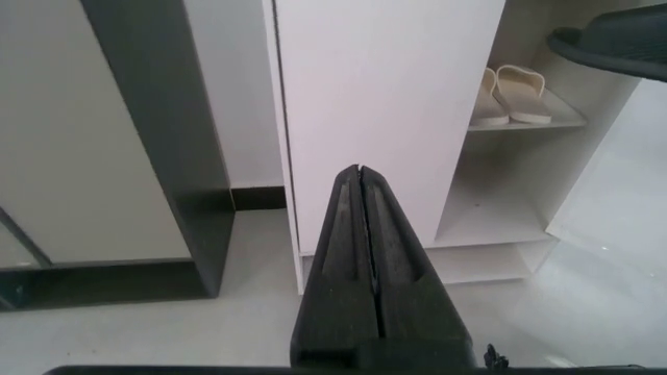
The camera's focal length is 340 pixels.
- I'd like the distance from the camera to the surface at (175,78).
A) 14.5 inches
B) 22.2 inches
C) 34.0 inches
- B
- I need the depth offset of the surface at (252,202) relative to the surface at (584,74), please.
A) 40.9 inches
B) 14.1 inches
C) 24.0 inches
D) 8.3 inches
- B
- Measure how much further back the surface at (582,122) is relative to the surface at (117,117).
A) 5.7 inches
B) 2.7 inches
C) 24.8 inches
D) 11.9 inches
- A
- What's the distance from my viewpoint to the surface at (453,74)?
A) 4.1 inches
B) 2.0 inches
C) 17.1 inches
D) 8.4 inches
- C
- Length of the straight line joining the surface at (117,117) and the surface at (582,122)?
A) 28.2 inches
B) 59.0 inches
C) 123.7 inches
- A
